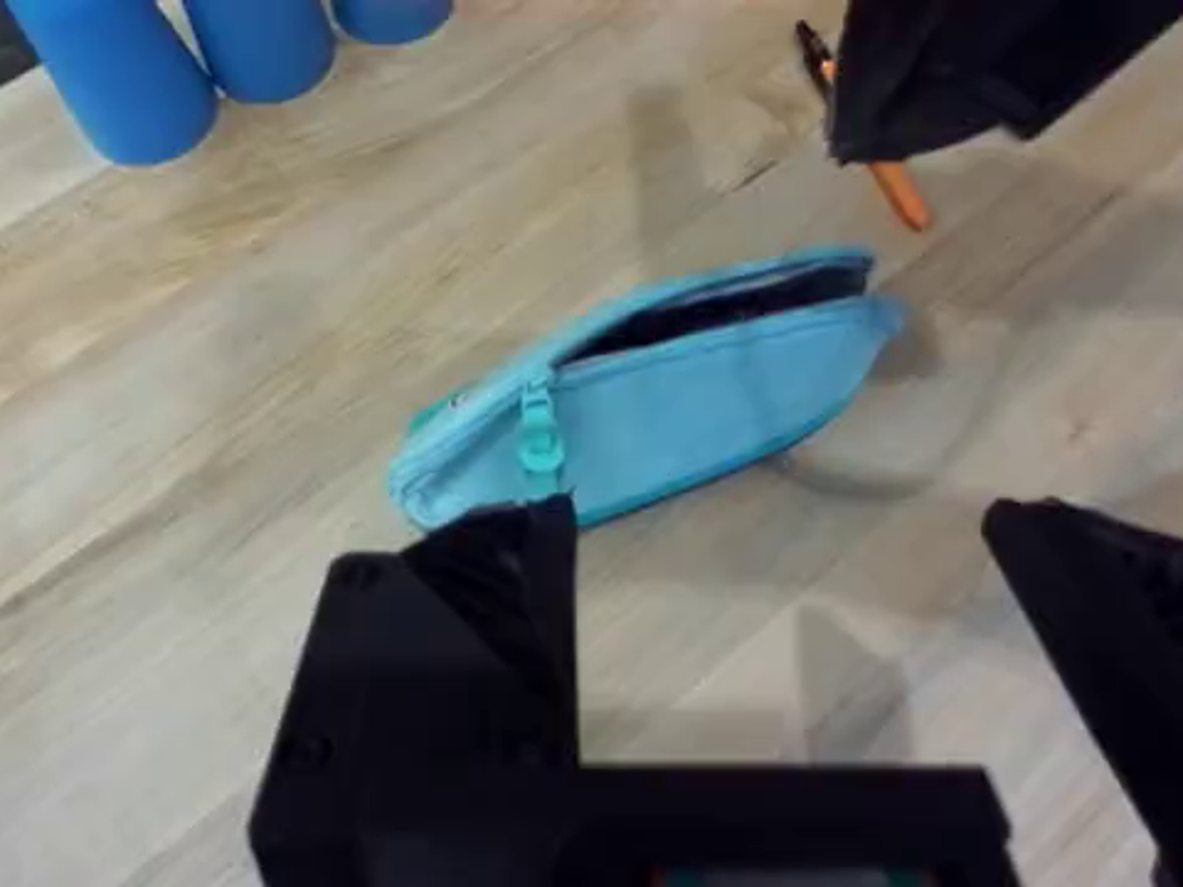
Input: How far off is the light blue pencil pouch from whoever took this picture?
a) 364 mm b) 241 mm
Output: a
